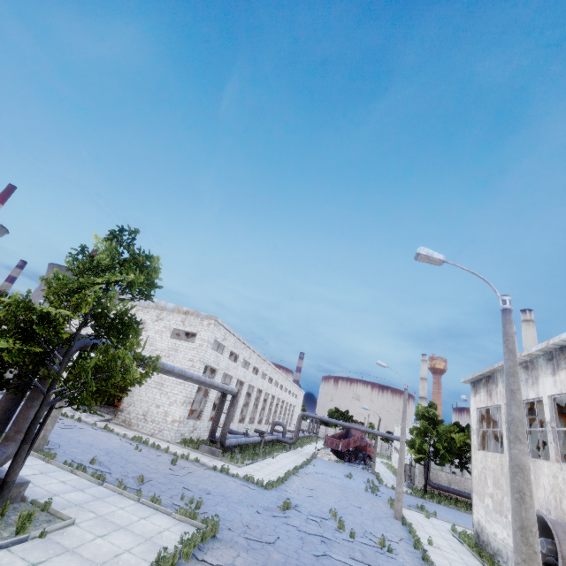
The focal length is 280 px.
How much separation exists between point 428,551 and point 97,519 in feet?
52.0

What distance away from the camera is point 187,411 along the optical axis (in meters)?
25.7

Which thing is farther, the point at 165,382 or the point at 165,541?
the point at 165,382

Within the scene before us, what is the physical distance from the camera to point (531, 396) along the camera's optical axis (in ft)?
45.1

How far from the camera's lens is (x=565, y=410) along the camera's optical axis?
15.5 meters

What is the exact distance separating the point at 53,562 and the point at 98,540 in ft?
4.87

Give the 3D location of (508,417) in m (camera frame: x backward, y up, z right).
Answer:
(-6.79, -3.24, 5.42)

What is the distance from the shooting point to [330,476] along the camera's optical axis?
28.4 m

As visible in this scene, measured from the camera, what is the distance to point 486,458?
17.3 meters

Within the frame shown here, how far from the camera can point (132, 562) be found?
7.62m

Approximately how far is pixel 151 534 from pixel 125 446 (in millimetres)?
11900

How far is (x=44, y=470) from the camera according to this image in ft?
38.6

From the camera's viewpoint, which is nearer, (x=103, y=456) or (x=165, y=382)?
(x=103, y=456)

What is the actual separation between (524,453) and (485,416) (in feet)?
50.5

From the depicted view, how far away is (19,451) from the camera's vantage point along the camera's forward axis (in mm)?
7855

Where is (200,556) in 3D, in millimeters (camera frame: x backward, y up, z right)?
(-8625, -8342, -2520)

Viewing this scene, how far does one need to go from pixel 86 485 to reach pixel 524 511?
1453 cm

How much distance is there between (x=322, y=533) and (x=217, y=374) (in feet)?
63.5

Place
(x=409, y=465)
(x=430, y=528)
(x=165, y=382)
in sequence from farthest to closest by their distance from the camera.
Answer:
1. (x=409, y=465)
2. (x=165, y=382)
3. (x=430, y=528)

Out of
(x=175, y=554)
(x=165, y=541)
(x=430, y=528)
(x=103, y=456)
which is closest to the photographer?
(x=175, y=554)

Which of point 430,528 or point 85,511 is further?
point 430,528

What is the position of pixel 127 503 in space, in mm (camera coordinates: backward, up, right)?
(-10883, -8485, -5969)

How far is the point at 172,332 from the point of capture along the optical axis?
28812mm
